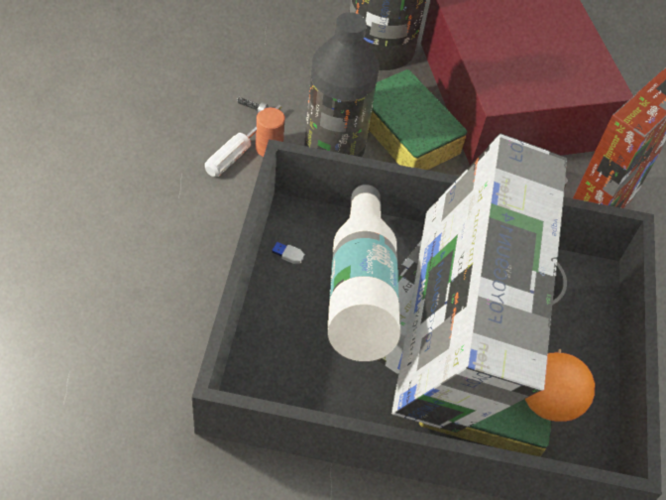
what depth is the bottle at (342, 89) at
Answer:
It's roughly 0.948 metres from the lens.
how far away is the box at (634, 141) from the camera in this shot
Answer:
Looks like 0.886 metres.
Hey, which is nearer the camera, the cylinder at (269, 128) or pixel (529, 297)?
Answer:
Looks like pixel (529, 297).
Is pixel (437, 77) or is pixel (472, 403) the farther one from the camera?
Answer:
It's pixel (437, 77).
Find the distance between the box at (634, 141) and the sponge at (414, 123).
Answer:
I get 0.254 metres.
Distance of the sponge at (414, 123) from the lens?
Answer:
The sponge at (414, 123) sits about 1.045 metres away.
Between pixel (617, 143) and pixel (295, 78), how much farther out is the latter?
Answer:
Pixel (295, 78) is 0.221 metres farther back.
